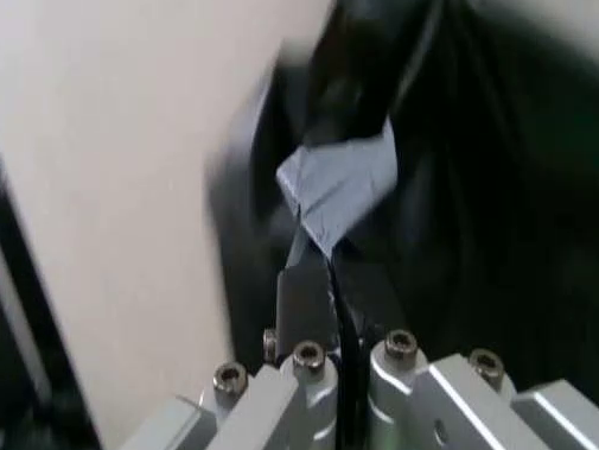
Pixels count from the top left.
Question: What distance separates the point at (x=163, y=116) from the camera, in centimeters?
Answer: about 38.1 cm

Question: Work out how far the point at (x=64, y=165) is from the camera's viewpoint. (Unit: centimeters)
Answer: about 50.3 cm

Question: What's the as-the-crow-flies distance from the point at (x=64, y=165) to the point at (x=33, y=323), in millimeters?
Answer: about 570 mm

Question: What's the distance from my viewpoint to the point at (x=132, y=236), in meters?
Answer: about 0.461 m

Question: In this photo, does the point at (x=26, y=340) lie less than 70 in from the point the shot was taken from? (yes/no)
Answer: yes

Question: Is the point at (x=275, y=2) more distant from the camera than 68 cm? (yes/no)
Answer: no

